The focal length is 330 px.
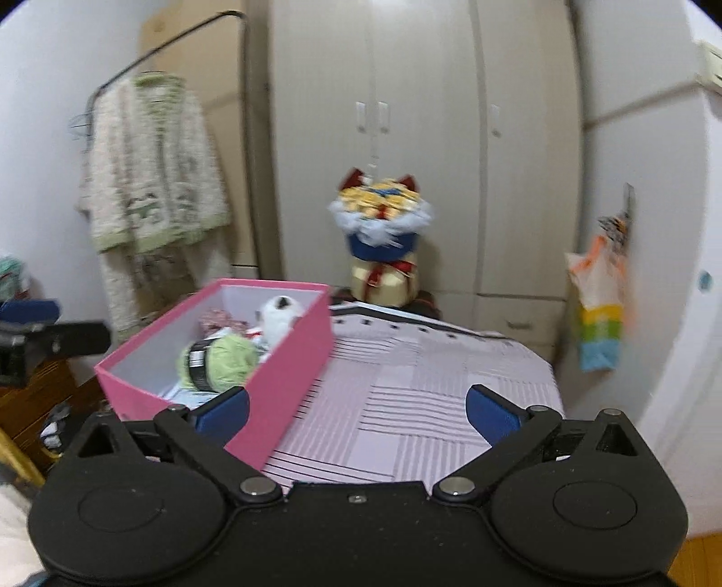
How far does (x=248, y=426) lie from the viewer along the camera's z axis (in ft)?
0.977

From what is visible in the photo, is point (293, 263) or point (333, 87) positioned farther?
point (293, 263)

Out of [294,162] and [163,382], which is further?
[294,162]

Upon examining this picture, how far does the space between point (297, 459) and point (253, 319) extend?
28.2 centimetres

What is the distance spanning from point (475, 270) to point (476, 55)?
734 millimetres

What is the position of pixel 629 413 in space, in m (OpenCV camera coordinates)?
(0.602, 0.221, 0.537)

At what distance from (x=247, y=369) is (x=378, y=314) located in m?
0.334

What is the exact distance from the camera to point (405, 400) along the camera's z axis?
1.389 ft

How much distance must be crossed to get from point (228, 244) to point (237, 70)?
2.499 ft

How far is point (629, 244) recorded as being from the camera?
0.602 metres

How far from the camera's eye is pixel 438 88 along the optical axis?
857 millimetres

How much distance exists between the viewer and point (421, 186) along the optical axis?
1009mm

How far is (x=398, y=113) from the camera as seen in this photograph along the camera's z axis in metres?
0.921

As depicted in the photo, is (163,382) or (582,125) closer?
(163,382)

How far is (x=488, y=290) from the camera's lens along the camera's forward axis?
3.622ft

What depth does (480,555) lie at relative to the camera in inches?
1.48

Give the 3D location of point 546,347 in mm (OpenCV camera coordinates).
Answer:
(729, 131, 1144)
